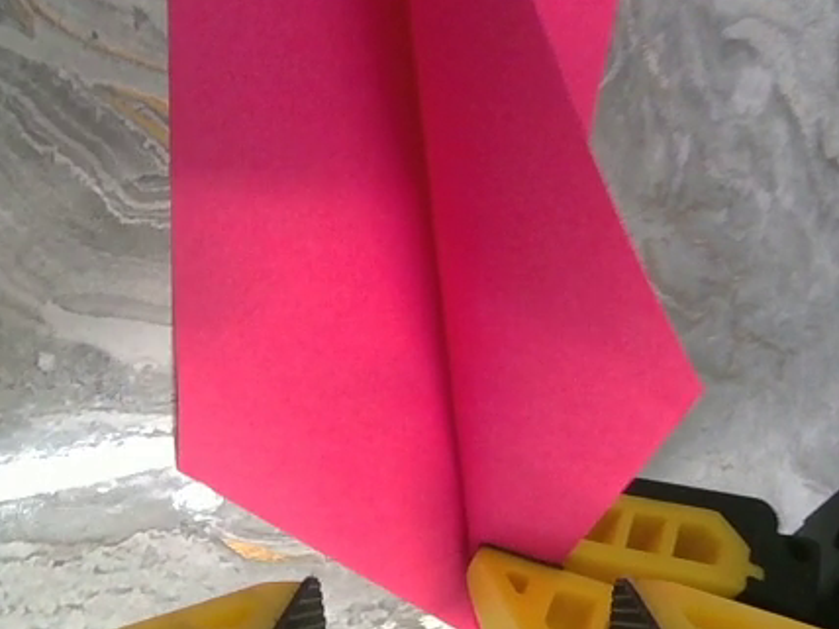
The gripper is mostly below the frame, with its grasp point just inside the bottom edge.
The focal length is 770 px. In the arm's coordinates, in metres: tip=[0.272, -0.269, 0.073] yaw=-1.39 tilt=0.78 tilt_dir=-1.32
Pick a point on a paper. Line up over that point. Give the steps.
Paper: at (432, 365)
Going straight down, the gripper lands at: (216, 436)
Gap right in the image ≈ 0.047 m
Gap up in the image ≈ 0.000 m
Image right, in the arm's axes = (cos(yaw), sin(yaw)) = (cos(-1.39), sin(-1.39)) = (0.180, -0.984)
Image up, in the arm's axes = (-sin(yaw), cos(yaw)) = (0.984, 0.180)
Move = gap right · image right + gap up · image up = 0.047 · (0.180, -0.984) + 0.000 · (0.984, 0.180) = (0.008, -0.046) m
Goal = tip + move = (0.272, -0.269) + (0.008, -0.046) = (0.280, -0.315) m
Distance to move = √(0.008² + (-0.046)²) = 0.047 m
Lined up before the move (within 0.02 m)? 0.047 ≥ 0.02, so no
